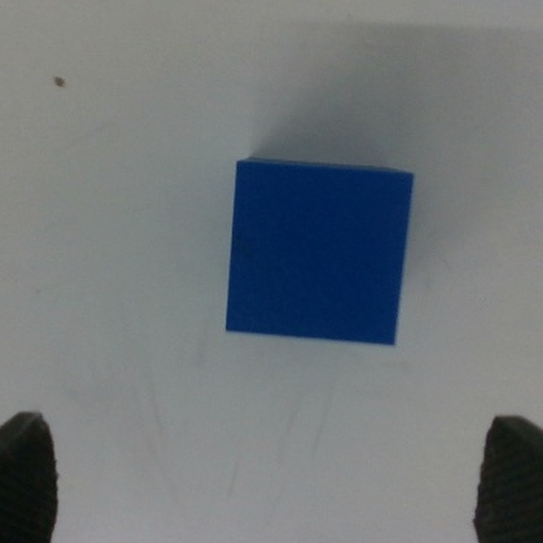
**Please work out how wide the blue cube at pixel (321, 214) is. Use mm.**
Maybe 48 mm.

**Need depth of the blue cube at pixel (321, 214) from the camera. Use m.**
I'd estimate 0.196 m.

